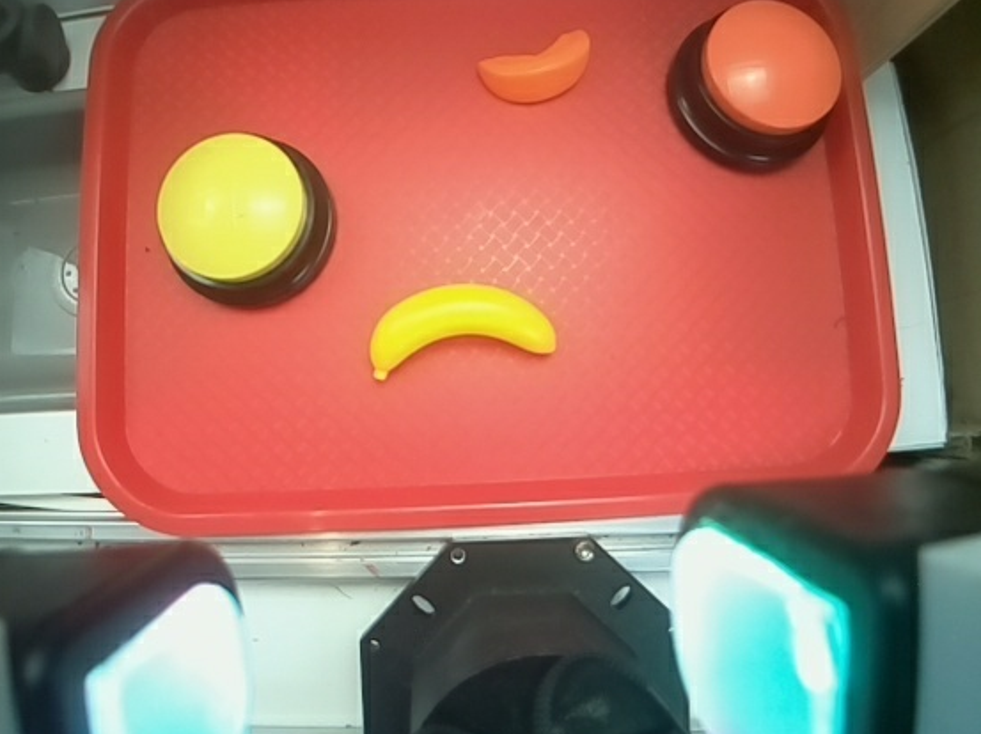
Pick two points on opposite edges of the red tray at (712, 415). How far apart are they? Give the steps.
Physical size ~ 41.4 cm
Edge pixels: (80, 251), (880, 218)
Apparent size = sqrt((880 - 80)**2 + (251 - 218)**2) = 801 px
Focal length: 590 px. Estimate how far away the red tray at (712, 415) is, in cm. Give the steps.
Depth = focal length * physical size / apparent size = 590 * 41.4 / 801 = 30.5 cm
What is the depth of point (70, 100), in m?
0.316
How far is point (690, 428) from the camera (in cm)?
29.7
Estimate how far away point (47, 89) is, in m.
0.315
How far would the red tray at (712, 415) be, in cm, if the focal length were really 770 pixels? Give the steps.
Depth = focal length * physical size / apparent size = 770 * 41.4 / 801 = 39.8 cm
